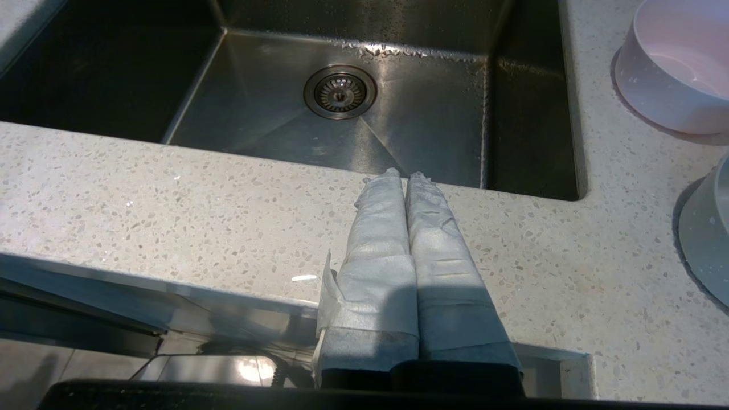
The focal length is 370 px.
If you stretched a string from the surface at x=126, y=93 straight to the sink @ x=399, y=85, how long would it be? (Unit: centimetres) approx. 39.4 cm
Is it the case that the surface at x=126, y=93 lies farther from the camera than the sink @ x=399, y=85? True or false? false
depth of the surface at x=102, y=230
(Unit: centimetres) approx. 24.1 cm
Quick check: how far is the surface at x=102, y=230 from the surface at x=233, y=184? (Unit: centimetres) approx. 8.9 cm
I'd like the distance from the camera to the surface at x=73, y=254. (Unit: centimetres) approx. 23.5 cm
